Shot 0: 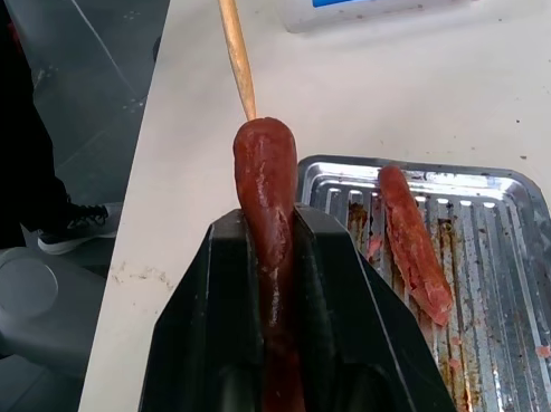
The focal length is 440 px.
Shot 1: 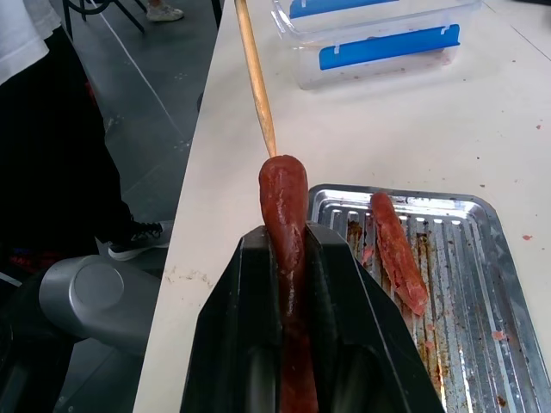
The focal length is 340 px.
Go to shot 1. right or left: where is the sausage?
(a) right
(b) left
a
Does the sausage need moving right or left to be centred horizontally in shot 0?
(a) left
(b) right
a
